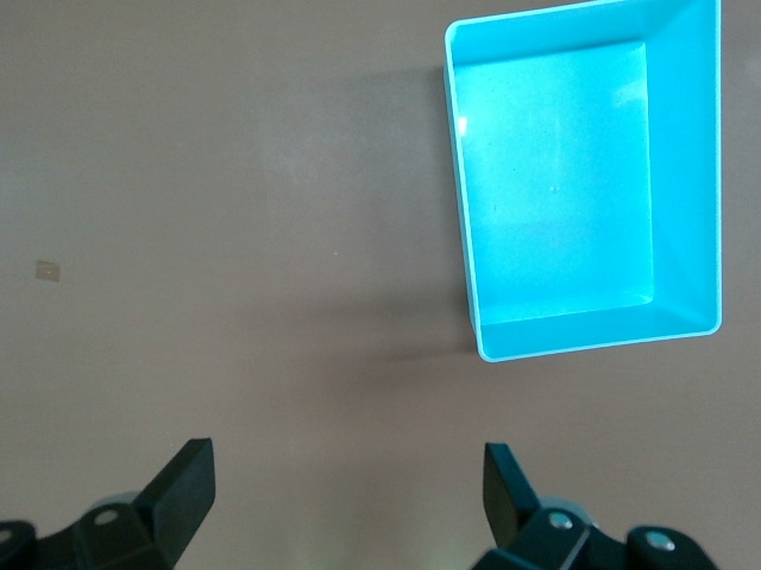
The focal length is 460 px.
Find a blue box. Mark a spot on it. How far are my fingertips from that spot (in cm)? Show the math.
Where the fingertips would meet: at (353, 454), depth: about 16.4 cm
Blue box: at (585, 106), depth: about 51.1 cm
Ahead = object depth - fingertip depth = 51.1 - 16.4 = 34.7 cm
Right of the fingertips: about 23.7 cm
Down from the fingertips: about -26.2 cm
Straight-line distance = sqrt(ahead^2 + right^2 + down^2) = sqrt(34.7^2 + 23.7^2 + (-26.2)^2) = 49.5 cm
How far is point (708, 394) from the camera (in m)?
0.566
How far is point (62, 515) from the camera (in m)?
0.613
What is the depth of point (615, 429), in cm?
57.7
